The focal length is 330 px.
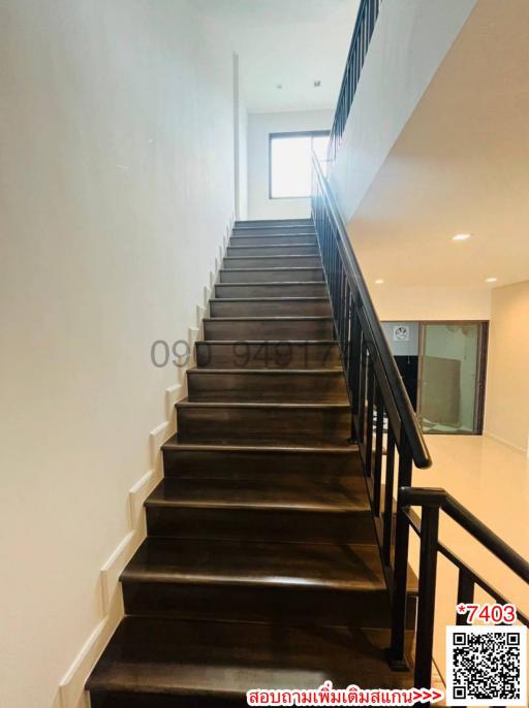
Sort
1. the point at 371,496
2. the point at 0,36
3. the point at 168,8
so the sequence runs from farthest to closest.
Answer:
the point at 168,8 > the point at 371,496 > the point at 0,36

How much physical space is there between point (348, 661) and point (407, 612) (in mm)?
300

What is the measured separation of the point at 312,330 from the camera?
107 inches

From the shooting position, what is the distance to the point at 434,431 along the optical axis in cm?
620

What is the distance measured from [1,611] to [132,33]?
244 centimetres

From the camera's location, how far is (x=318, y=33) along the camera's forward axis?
4.36 m

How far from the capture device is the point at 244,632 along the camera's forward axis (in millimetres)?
1388

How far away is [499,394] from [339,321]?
4915mm

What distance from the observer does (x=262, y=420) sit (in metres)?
2.16

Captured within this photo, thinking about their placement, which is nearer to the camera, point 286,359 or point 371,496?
point 371,496

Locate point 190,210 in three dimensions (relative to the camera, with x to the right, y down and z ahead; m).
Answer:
(-0.60, -1.16, 2.69)

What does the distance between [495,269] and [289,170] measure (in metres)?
4.23

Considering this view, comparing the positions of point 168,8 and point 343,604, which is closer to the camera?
point 343,604

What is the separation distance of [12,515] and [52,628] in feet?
1.46

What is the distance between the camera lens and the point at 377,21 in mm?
1895

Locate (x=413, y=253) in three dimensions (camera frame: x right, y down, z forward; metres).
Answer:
(1.63, -1.10, 3.63)

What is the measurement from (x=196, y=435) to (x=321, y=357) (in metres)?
1.07

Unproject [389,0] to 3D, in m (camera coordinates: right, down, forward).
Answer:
(0.63, -1.78, 1.68)

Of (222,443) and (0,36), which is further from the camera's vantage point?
(222,443)

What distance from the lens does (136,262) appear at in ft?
5.57

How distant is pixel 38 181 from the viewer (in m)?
1.02

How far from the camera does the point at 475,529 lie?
3.21 ft

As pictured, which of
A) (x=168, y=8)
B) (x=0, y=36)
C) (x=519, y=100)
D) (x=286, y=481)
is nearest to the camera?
(x=0, y=36)
